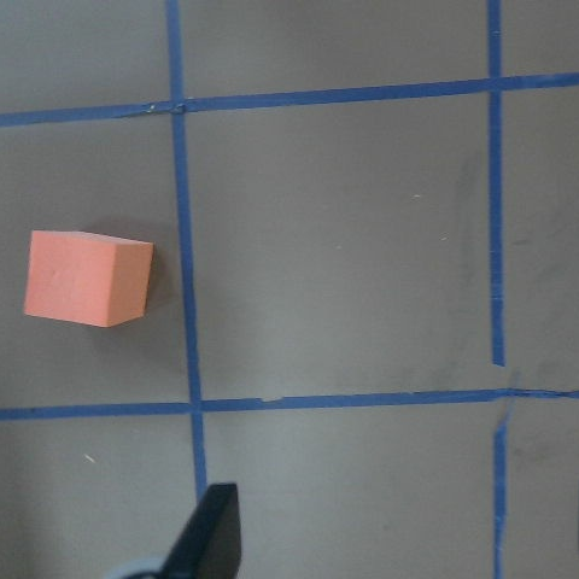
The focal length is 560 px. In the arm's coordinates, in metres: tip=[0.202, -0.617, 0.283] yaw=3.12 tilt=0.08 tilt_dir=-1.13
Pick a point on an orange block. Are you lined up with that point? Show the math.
Orange block: at (87, 278)
Spot straight below the gripper: (396, 353)
Gap right in the picture ~ -0.211 m
Gap up in the picture ~ 0.065 m
Picture right, in the arm's axes = (cos(yaw), sin(yaw)) = (cos(3.12), sin(3.12)) = (-1.000, 0.022)
Picture up, in the arm's axes = (-sin(yaw), cos(yaw)) = (-0.022, -1.000)
Move = gap right * picture right + gap up * picture up = -0.211 * (-1.000, 0.022) + 0.065 * (-0.022, -1.000) = (0.210, -0.070) m
Target = tip + move = (0.202, -0.617) + (0.210, -0.070) = (0.412, -0.687) m
Distance to move = sqrt(0.210**2 + (-0.070)**2) = 0.221 m
Lined up (within 0.02 m)? 0.221 >= 0.02, so no
